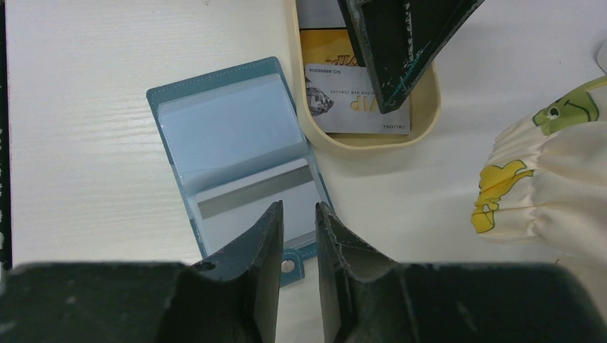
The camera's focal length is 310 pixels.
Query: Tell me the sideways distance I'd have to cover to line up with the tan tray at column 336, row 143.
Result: The left-right offset of the tan tray with respect to the end effector is 1.0 inches right.
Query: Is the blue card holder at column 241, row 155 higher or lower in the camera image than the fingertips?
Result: In the camera image, the blue card holder at column 241, row 155 appears higher than the fingertips.
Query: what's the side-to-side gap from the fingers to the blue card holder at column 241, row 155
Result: To line the gripper up with the blue card holder, it needs to move 1.7 inches left.
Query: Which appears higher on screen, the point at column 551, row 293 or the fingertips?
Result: The fingertips are higher in the photo.
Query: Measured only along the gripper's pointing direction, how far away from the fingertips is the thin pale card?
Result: Moving straight along its axis, the tool tip reaches the level of the thin pale card after 4.7 inches.
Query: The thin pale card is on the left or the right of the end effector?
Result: To grasp the thin pale card, the jaws have to slide right.
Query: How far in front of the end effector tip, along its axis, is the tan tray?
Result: The remaining forward travel before the fingers are even with the tan tray is 2.9 inches.
